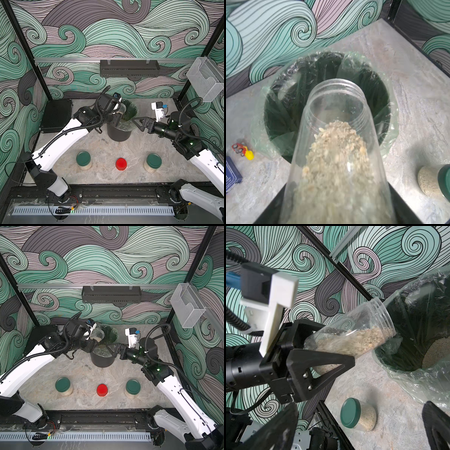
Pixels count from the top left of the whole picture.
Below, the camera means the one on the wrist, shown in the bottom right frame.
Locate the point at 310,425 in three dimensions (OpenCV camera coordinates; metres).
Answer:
(-0.158, 0.484, 0.785)

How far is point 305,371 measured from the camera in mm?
159

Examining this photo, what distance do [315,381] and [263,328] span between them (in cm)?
9.0

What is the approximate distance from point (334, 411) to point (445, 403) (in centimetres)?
56.9

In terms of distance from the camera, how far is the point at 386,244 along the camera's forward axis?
0.523 m

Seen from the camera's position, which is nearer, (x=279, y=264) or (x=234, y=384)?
(x=234, y=384)

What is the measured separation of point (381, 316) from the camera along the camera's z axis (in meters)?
0.159

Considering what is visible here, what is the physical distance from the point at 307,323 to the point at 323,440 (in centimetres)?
47.3

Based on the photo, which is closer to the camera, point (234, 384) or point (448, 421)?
point (448, 421)

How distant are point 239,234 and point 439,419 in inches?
34.02

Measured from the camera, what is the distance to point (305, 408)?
2.578ft

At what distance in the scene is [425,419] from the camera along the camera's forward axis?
8.7 centimetres

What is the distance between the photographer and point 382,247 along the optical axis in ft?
1.790

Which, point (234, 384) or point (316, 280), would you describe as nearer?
point (234, 384)

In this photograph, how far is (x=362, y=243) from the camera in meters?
0.590

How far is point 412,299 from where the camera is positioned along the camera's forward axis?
271mm

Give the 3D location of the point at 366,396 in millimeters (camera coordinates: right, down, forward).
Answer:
(124, 231, 526)
